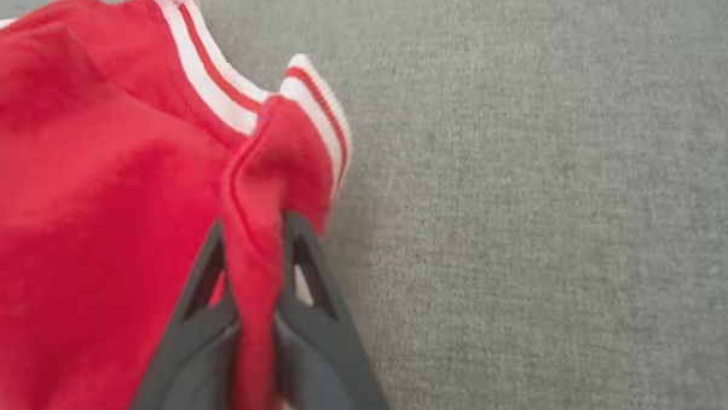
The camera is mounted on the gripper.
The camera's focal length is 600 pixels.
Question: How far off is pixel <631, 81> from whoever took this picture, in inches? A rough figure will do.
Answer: approximately 7 inches

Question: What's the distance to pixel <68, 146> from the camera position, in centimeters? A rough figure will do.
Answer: approximately 15 centimeters

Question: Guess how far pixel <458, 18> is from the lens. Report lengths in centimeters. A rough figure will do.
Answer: approximately 22 centimeters

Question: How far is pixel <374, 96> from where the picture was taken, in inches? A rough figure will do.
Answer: approximately 8 inches

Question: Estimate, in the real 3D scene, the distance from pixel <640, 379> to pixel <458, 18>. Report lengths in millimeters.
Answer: approximately 140 millimeters

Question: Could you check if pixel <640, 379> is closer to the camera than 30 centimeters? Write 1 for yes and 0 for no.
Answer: 1

